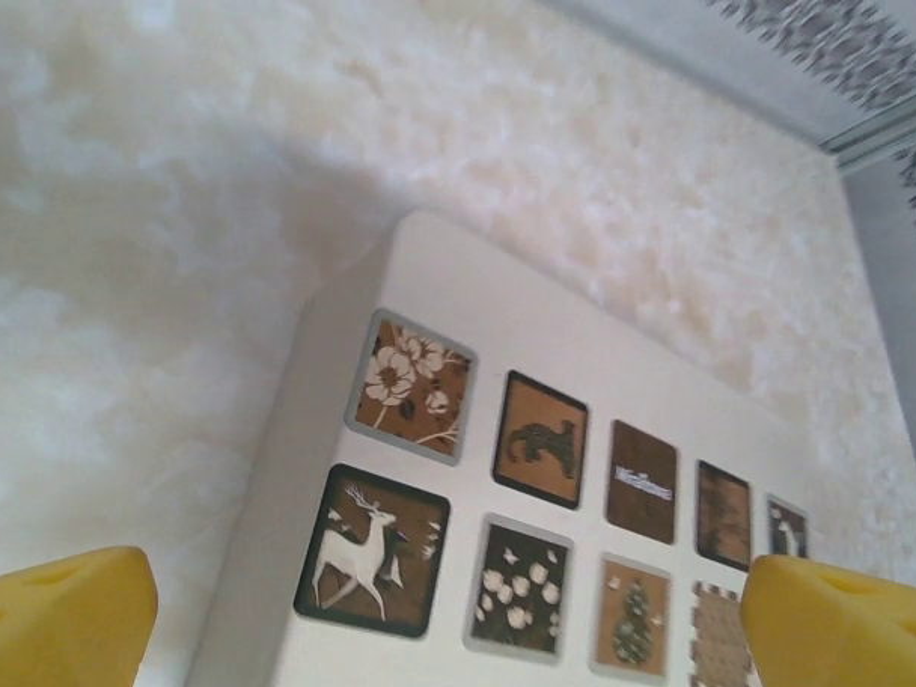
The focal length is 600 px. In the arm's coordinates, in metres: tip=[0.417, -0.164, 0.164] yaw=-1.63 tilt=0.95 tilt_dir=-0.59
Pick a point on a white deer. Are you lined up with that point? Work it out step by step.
White deer: at (357, 561)
Spot straight below the gripper: (281, 574)
Gap right in the picture: about 0.017 m
Gap up in the picture: about 0.004 m
Picture right, in the arm's axes = (cos(yaw), sin(yaw)) = (cos(-1.63), sin(-1.63)) = (-0.059, -0.998)
Picture up, in the arm's axes = (-sin(yaw), cos(yaw)) = (0.998, -0.059)
Move = gap right * picture right + gap up * picture up = 0.017 * (-0.059, -0.998) + 0.004 * (0.998, -0.059) = (0.003, -0.017) m
New position = tip + move = (0.417, -0.164) + (0.003, -0.017) = (0.420, -0.181) m
Length of the move = sqrt(0.003^2 + (-0.017)^2) = 0.017 m
Lined up (within 0.02 m)? 0.017 < 0.02, so yes
